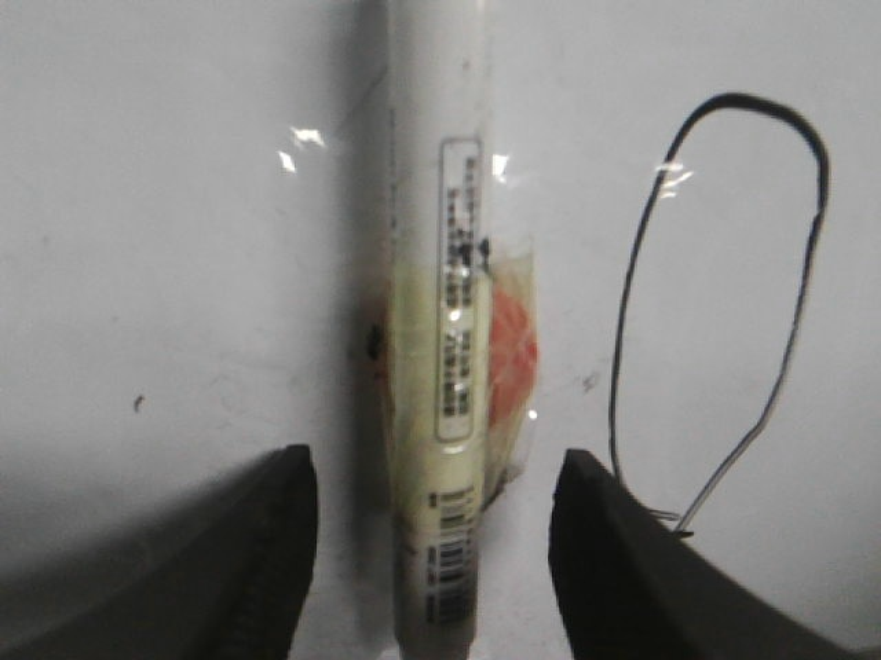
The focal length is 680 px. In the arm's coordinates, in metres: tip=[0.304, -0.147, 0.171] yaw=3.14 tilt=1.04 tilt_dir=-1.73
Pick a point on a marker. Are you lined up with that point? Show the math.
Marker: pixel (441, 373)
Where the gripper would land, going straight down: (438, 495)
Offset right in the picture: about -0.008 m
Offset up in the picture: about 0.006 m
Picture right, in the arm's axes = (cos(yaw), sin(yaw)) = (cos(3.14), sin(3.14)) = (-1.000, 0.002)
Picture up, in the arm's axes = (-sin(yaw), cos(yaw)) = (-0.002, -1.000)
Move = offset right * picture right + offset up * picture up = -0.008 * (-1.000, 0.002) + 0.006 * (-0.002, -1.000) = (0.008, -0.006) m
Goal = tip + move = (0.304, -0.147) + (0.008, -0.006) = (0.312, -0.153) m
Distance to move = sqrt(0.008^2 + (-0.006)^2) = 0.010 m
Lined up (within 0.02 m)? 0.010 < 0.02, so yes
